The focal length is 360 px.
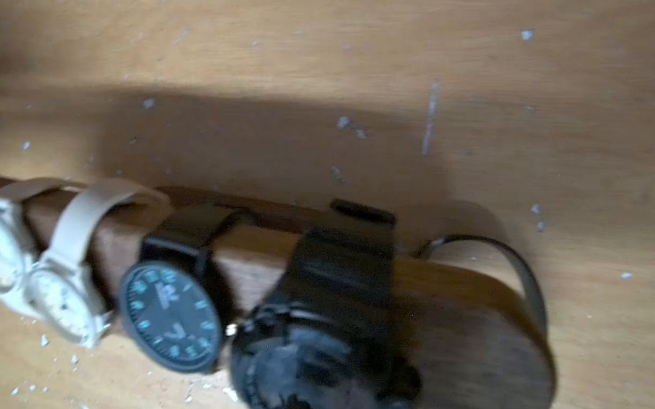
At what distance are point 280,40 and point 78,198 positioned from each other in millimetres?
124

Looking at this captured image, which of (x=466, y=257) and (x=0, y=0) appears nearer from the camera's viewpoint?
(x=466, y=257)

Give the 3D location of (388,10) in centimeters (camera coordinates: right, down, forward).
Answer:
(2.8, -8.7, 18.1)

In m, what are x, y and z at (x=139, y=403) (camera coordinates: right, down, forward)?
(-0.125, 0.124, 0.219)

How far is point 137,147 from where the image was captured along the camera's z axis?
0.208 metres

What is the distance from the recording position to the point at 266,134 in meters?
0.194

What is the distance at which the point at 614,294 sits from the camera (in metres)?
0.173

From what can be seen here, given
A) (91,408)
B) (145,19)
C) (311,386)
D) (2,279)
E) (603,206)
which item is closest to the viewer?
(311,386)

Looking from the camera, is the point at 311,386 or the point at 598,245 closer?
the point at 311,386

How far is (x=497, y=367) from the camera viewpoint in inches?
4.06

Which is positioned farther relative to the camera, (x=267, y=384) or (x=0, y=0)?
(x=0, y=0)

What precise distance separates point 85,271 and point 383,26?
16.4cm

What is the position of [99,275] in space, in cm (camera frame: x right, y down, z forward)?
(-8.3, 2.4, 11.9)

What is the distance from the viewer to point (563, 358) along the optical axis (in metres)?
0.177

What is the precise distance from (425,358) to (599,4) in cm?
15.7

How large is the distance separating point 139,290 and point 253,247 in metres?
0.041

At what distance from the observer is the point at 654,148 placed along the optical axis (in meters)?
0.168

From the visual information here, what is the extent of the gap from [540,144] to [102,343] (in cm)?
27.3

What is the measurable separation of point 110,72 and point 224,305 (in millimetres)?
178

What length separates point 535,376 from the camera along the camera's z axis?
0.103 m

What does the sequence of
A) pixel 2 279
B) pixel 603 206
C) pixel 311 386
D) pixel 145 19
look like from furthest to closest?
pixel 145 19 > pixel 603 206 > pixel 2 279 > pixel 311 386

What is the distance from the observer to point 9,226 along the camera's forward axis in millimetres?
115

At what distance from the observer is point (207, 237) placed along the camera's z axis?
0.109 meters
